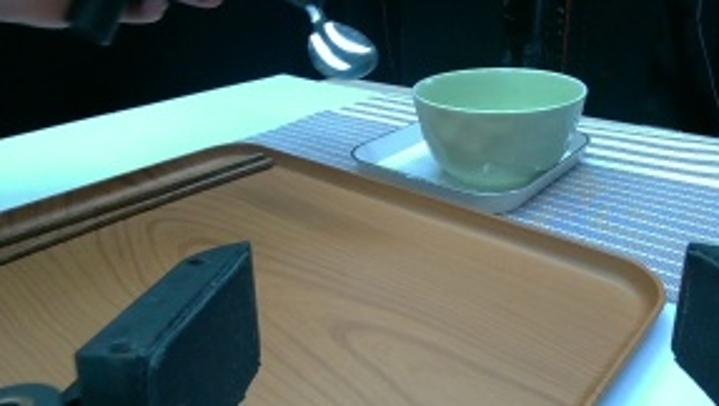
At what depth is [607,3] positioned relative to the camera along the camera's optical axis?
158.1 centimetres

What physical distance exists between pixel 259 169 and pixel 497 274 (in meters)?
0.24

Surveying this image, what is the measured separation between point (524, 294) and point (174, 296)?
8.36 inches

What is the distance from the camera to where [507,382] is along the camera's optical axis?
20.8 cm

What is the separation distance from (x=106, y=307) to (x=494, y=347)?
0.641 ft

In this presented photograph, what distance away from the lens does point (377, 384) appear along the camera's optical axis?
215 mm

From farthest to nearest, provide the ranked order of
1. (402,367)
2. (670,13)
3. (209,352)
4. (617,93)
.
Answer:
(617,93), (670,13), (402,367), (209,352)

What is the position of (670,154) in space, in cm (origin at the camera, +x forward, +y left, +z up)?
(41.3, -24.8, 4.0)

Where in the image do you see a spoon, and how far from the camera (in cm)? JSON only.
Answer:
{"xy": [339, 48], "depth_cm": 34.3}

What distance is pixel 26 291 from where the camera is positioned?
0.31 m

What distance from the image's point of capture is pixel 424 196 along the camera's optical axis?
35.2 centimetres

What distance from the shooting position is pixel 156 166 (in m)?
0.45

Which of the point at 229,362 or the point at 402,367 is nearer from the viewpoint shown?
the point at 229,362

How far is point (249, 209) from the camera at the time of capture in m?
0.38

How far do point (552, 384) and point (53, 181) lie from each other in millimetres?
427

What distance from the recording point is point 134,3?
36.2cm

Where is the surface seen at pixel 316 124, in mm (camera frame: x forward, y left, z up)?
(568, 41, 79)

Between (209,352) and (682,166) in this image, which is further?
(682,166)
